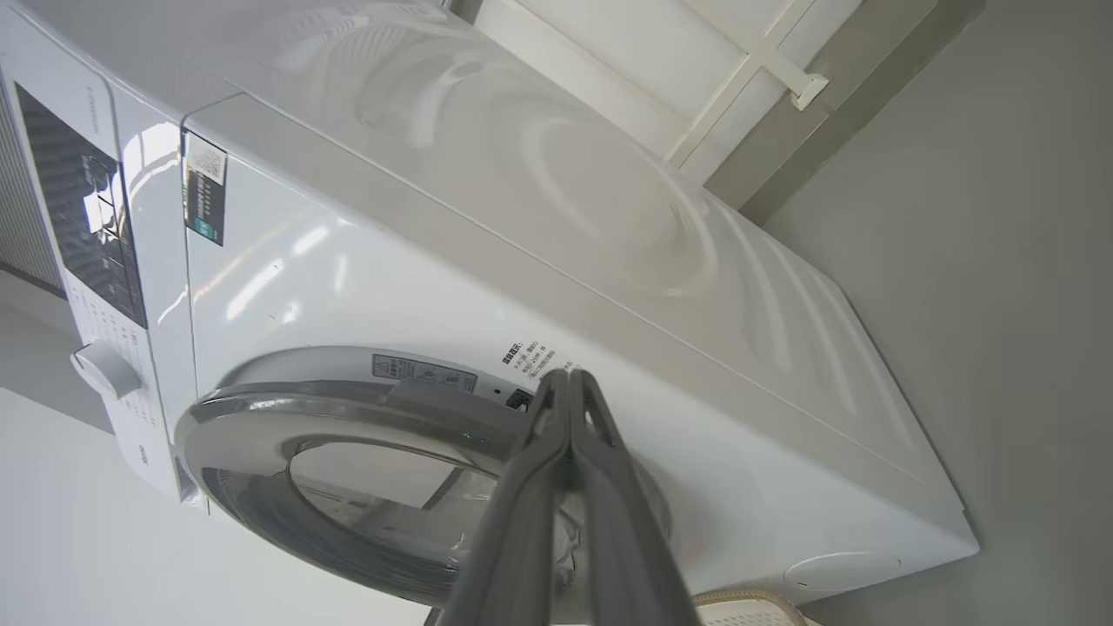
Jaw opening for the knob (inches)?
2.0

